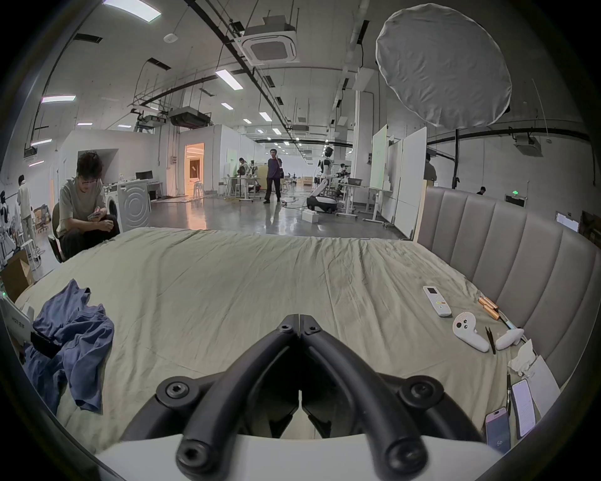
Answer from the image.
Query: Compute the depth of the spot at x=405, y=254 in camera coordinates. Answer in meters. Just the number.
Result: 0.76
Query: depth from camera for the spot at x=182, y=116
Answer in meters. Just the number.
Result: 4.35
Query: Where along the depth axis is the spot at x=351, y=94, counting from the camera? Answer in meters. Just the number.
Result: 4.80
Query: How far off is the spot at x=387, y=330 from whoever took this picture? Answer in meters. Just the number.
Result: 0.34
Query: Estimate the camera's range to the spot at x=361, y=94. Answer in meters. Just the number.
Result: 4.32
Query: What's the z-distance of the spot at x=392, y=218 from the camera? Answer in meters. Just the number.
Result: 3.24
Query: How much distance separates the camera from the spot at x=252, y=95? Answer in meters. Just the number.
Result: 5.07
